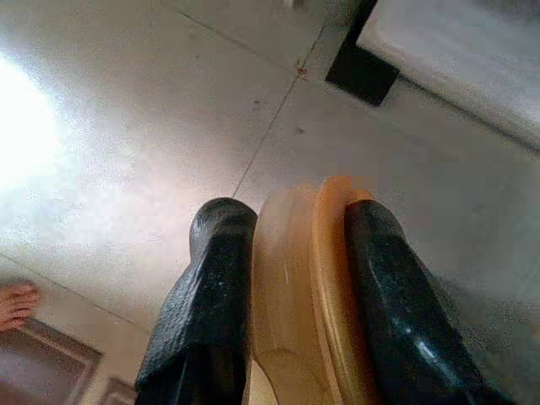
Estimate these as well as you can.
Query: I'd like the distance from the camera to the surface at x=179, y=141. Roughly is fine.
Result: 27in.
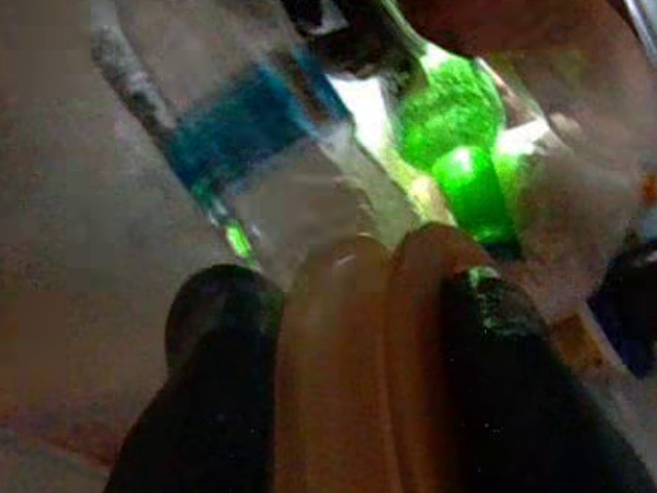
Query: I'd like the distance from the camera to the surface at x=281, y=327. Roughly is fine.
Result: 3in.
